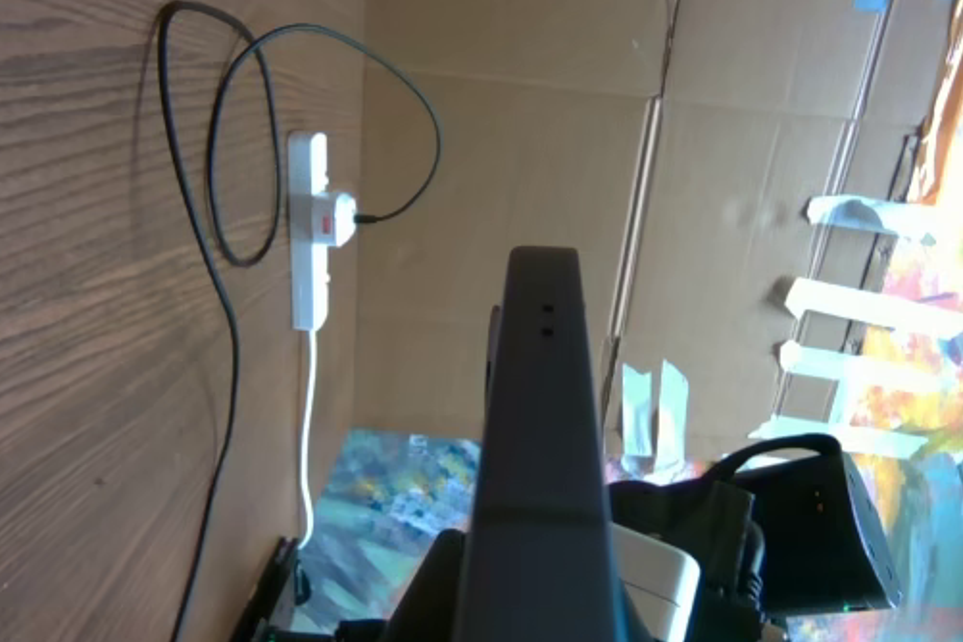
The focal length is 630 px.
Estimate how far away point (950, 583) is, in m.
1.227
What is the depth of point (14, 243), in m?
0.258
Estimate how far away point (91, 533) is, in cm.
33.1
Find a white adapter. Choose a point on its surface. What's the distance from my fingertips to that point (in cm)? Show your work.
Where the fingertips would meet: pixel (485, 560), depth ≈ 9.5 cm
White adapter: pixel (321, 210), depth ≈ 61.6 cm
Forward = object depth − fingertip depth = 61.6 − 9.5 = 52.1 cm
Right of the fingertips ≈ -16.7 cm
Down from the fingertips ≈ -16.1 cm
Total distance = √(forward² + right² + down²) = √(52.1² + (-16.7)² + (-16.1)²) = 57.0 cm
